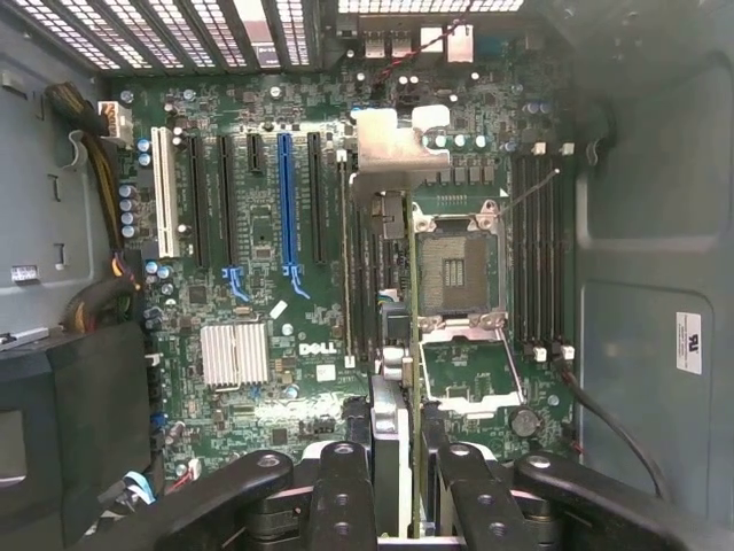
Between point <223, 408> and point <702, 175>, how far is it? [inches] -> 12.6 inches
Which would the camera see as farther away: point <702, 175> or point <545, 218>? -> point <545, 218>
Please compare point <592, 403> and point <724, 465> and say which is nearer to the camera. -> point <724, 465>
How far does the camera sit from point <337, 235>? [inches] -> 12.5 inches
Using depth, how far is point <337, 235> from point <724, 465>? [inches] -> 9.7 inches
